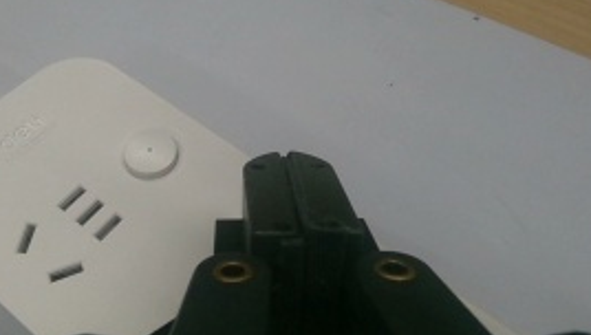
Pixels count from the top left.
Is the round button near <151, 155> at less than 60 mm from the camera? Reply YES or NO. NO
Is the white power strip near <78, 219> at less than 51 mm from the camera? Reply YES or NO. NO
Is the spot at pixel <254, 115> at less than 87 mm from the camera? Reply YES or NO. NO
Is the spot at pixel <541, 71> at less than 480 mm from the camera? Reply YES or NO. YES
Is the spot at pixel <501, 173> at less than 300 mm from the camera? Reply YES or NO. YES
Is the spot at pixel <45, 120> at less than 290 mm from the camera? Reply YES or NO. YES
